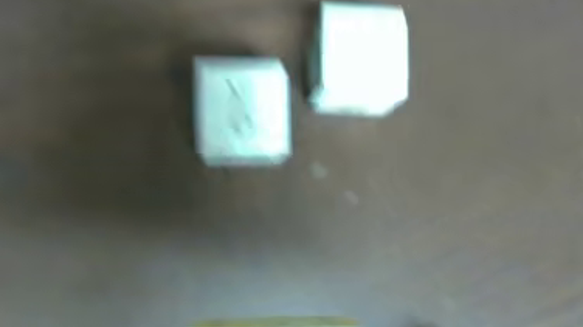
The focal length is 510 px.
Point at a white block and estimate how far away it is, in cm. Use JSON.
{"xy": [241, 84], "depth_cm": 17.2}
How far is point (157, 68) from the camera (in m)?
0.200
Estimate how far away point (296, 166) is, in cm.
20.4
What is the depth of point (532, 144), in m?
0.218
